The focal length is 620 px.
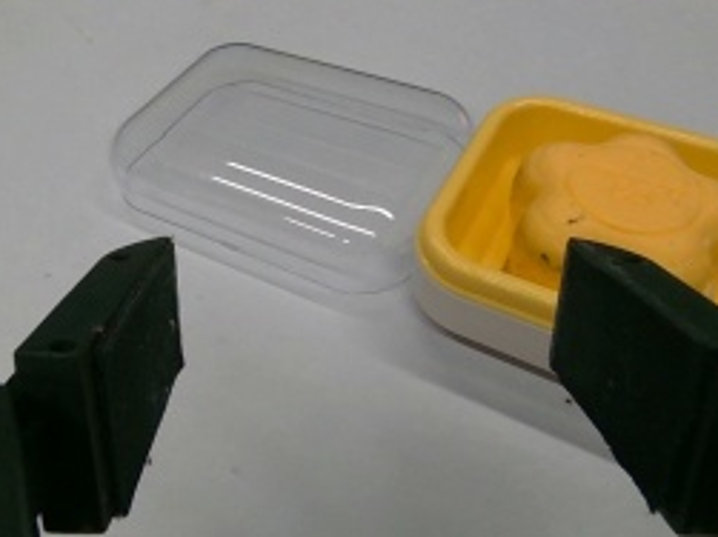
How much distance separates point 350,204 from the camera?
24.2cm

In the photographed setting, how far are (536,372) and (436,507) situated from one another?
53mm

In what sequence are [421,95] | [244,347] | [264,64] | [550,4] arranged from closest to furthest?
[244,347]
[421,95]
[264,64]
[550,4]

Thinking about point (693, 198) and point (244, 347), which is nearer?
point (693, 198)

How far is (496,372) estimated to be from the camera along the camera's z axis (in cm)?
19.6

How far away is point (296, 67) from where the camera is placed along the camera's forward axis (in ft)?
0.994

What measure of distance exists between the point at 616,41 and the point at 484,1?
0.072 metres

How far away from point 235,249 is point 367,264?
49 millimetres

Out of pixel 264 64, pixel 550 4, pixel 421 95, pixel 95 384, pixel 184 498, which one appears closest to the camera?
pixel 95 384

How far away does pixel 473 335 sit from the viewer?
0.626 ft

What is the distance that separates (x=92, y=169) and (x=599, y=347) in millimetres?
228

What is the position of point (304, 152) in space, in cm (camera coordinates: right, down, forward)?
(-2.4, -4.9, 26.2)

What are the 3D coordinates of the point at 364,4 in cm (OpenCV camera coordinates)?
(0.3, -14.6, 34.2)

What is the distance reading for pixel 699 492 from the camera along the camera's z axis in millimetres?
76

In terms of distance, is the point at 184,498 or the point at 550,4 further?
the point at 550,4

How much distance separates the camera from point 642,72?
11.64 inches

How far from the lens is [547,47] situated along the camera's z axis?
1.020ft

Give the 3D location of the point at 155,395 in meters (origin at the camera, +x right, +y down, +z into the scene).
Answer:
(-0.029, 0.018, 0.087)

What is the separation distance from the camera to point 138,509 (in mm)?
168

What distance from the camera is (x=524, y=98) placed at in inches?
8.84

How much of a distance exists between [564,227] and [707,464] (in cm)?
10.5

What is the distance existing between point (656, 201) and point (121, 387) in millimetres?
156

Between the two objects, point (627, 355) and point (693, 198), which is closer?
point (627, 355)
